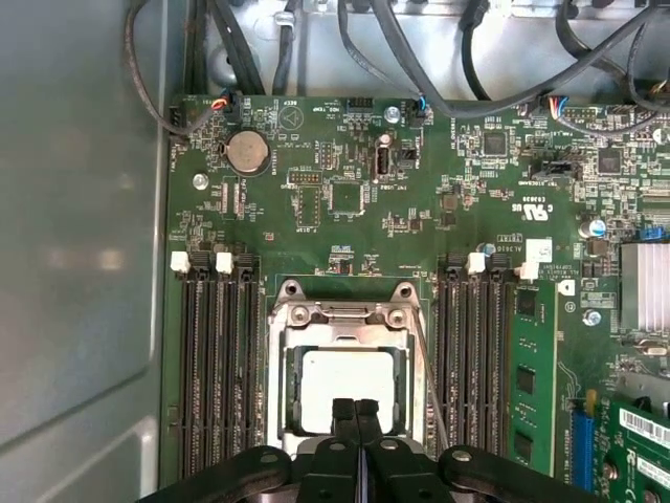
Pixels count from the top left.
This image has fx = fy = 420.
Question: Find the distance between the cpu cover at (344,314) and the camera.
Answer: 19.8 cm.

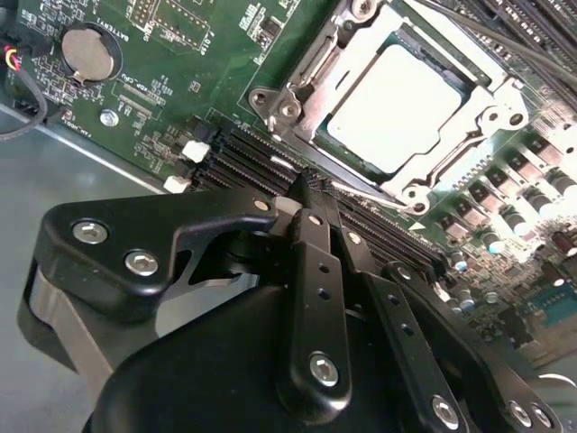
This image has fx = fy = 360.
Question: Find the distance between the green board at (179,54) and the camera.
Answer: 14.4 cm.

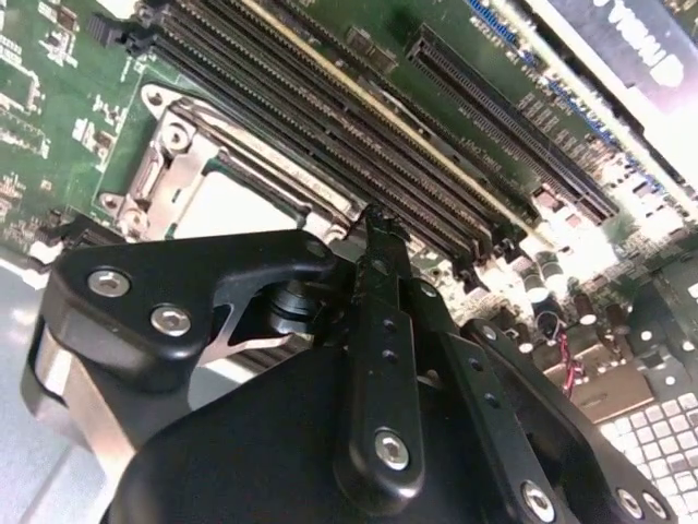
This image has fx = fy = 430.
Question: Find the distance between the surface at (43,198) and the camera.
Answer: 18.3 cm.

